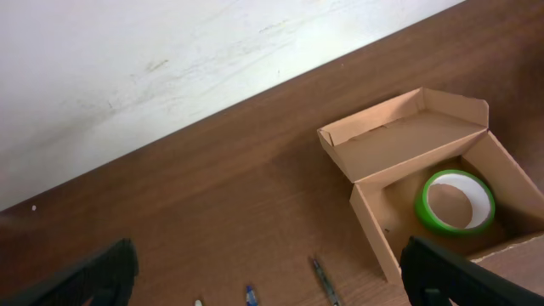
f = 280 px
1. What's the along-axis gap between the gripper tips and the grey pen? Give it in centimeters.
21.6 cm.
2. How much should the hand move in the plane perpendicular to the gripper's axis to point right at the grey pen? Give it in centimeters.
The move is 8.4 cm to the right and 29.3 cm down.
